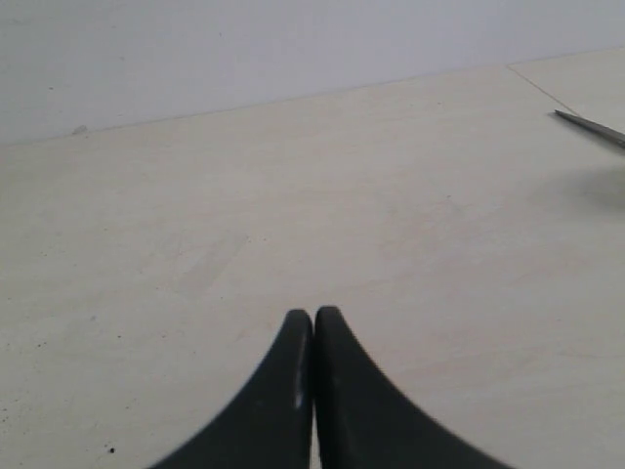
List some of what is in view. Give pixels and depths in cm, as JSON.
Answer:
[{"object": "thin dark bar", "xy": [591, 128], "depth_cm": 52.9}]

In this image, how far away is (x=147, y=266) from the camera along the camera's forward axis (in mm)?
412

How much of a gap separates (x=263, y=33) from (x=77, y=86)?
251 millimetres

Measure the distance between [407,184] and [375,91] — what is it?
259mm

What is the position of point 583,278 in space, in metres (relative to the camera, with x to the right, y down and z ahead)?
(0.194, 0.046, 0.347)

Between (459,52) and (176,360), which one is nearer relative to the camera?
(176,360)

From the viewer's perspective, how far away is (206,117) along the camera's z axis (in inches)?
26.59

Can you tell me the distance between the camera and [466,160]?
1.654 ft

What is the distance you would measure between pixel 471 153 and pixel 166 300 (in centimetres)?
34.2

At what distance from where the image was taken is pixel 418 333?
0.320 meters

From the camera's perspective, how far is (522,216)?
0.414m

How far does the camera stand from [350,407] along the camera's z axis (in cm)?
7.5

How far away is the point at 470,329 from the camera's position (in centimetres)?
31.9

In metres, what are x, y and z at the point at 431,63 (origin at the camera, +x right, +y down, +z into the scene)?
(0.170, -0.216, 0.686)

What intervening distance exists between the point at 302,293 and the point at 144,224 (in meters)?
0.193

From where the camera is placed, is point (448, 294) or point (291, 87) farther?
point (291, 87)

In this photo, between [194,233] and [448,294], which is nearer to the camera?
[448,294]

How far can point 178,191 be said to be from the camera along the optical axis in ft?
1.686
